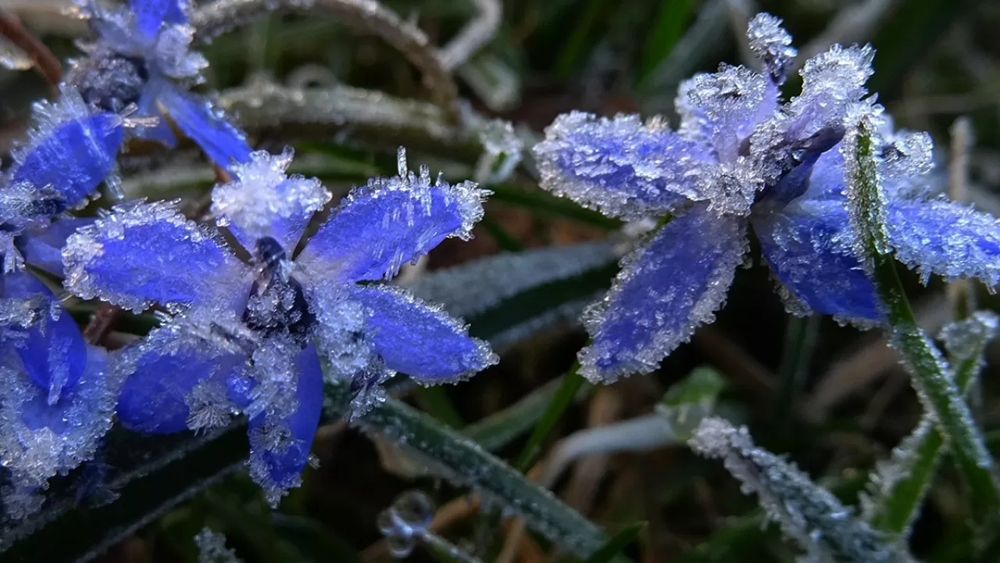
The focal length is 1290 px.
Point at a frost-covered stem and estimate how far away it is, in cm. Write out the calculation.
Location: (472, 469)
Edges: (328, 385), (602, 543)
Apparent span = √((602 - 328)² + (543 - 385)²) = 316 px
Physical span ≈ 1.9 cm
Depth = focal length · physical span / apparent span = 1290 · 1.9 / 316 = 7.8 cm
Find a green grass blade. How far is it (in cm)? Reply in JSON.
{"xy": [551, 417], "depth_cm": 8.0}
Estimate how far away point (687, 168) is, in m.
0.067
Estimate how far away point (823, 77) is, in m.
0.064
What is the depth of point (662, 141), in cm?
6.7
